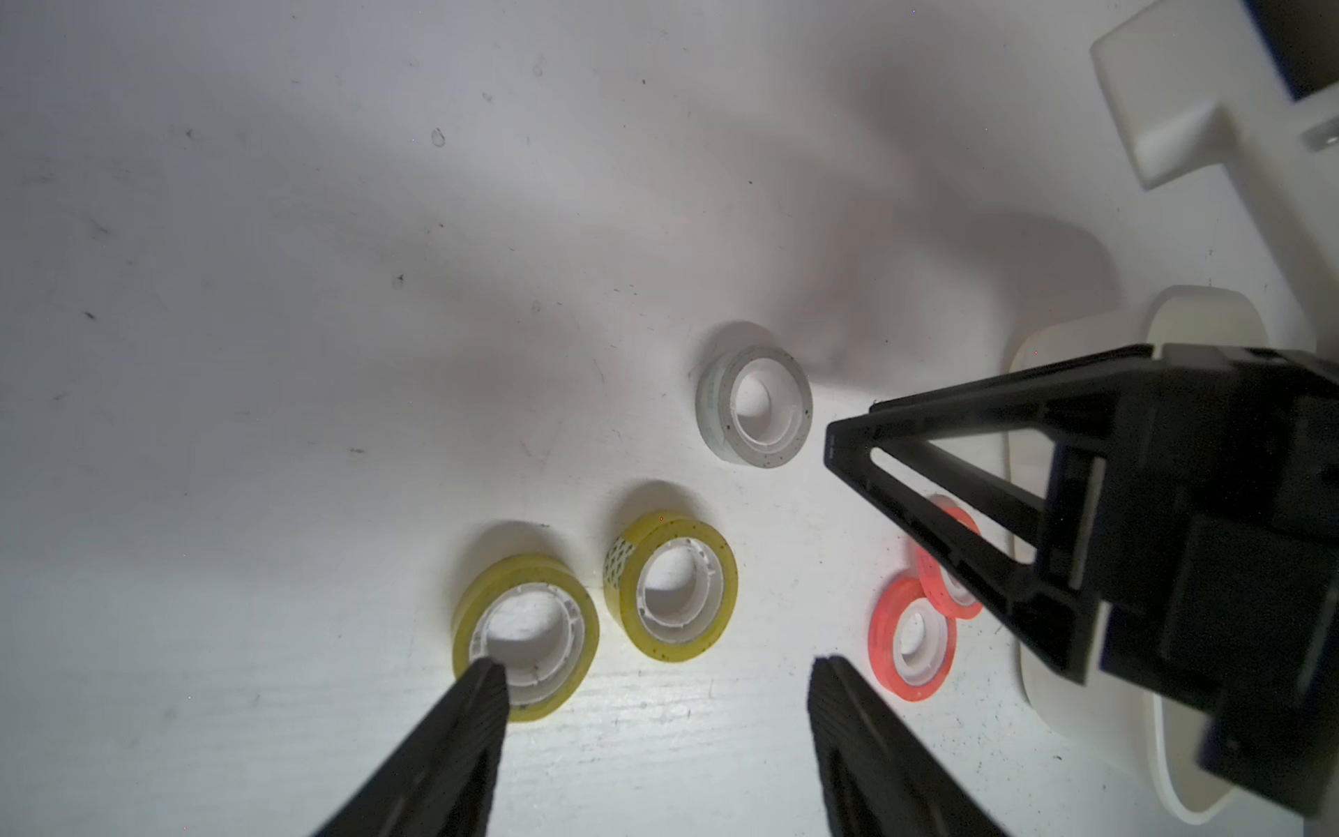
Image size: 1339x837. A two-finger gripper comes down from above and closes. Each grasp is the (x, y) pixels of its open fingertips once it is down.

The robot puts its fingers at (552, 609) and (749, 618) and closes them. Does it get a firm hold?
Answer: No

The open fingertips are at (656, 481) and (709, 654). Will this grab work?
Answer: Yes

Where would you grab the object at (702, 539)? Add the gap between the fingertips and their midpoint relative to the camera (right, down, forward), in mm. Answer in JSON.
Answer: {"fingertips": [[580, 523], [741, 626]], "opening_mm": 82, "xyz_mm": [1, 61, 182]}

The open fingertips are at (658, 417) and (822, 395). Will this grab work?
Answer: Yes

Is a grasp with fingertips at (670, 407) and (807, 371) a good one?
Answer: Yes

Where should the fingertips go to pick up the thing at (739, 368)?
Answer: [[742, 324], [752, 490]]

